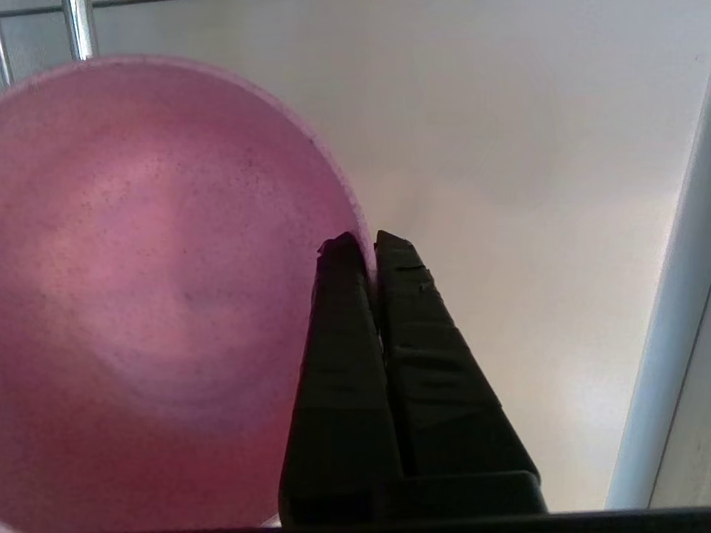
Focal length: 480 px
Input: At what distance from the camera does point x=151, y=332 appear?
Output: 6.9 in
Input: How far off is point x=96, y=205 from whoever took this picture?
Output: 6.5 in
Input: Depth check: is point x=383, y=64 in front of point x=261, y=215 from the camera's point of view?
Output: no
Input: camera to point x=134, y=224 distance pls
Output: 6.7 in
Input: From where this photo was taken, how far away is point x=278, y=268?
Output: 6.7 in
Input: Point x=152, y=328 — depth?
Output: 6.9 in
